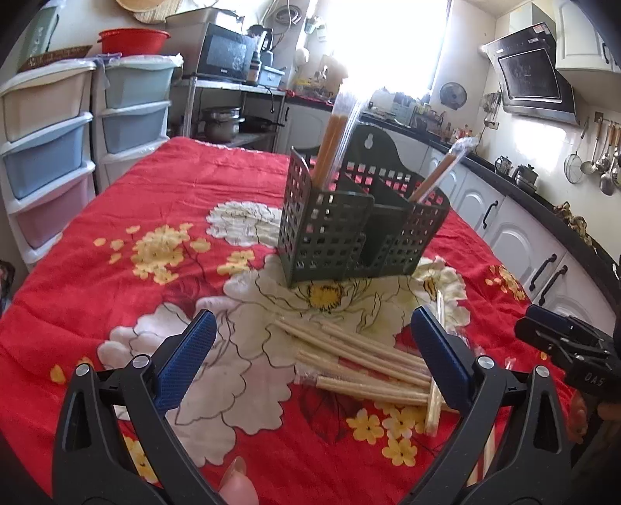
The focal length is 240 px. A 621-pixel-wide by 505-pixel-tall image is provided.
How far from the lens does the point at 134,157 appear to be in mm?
633

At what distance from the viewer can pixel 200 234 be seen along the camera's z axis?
0.871ft

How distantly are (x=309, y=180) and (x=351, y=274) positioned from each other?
12.4 centimetres

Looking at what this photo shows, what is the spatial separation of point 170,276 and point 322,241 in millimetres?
153

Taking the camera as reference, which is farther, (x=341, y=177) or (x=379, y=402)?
(x=341, y=177)

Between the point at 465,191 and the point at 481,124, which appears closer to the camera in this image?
the point at 465,191

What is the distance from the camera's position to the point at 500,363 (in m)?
0.193

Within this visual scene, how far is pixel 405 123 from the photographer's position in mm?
2032

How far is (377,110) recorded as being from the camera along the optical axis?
1.984 meters

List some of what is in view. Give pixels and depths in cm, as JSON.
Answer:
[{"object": "red floral cloth", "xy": [147, 202], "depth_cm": 29.0}, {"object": "dark green perforated utensil holder", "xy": [349, 229], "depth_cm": 22.2}]

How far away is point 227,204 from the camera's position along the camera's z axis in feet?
1.098

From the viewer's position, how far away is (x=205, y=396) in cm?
12.7

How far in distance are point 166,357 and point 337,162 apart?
0.510 ft

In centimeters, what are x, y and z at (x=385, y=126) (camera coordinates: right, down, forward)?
(60.7, -97.3, 168.9)

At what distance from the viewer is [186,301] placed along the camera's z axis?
186 millimetres

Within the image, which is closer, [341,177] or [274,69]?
[341,177]

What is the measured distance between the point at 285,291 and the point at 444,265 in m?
0.261

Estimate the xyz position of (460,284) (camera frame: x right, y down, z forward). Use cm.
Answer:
(22.2, 5.3, 29.9)
